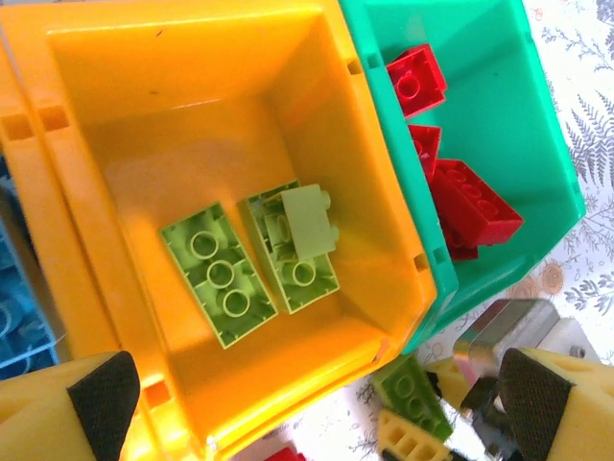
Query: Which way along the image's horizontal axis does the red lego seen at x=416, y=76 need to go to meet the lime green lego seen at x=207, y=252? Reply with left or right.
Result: left
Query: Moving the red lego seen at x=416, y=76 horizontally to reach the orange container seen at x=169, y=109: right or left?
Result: left
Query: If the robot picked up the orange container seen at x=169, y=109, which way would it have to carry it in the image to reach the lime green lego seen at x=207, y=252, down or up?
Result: down
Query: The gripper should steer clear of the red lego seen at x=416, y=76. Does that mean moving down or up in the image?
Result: down
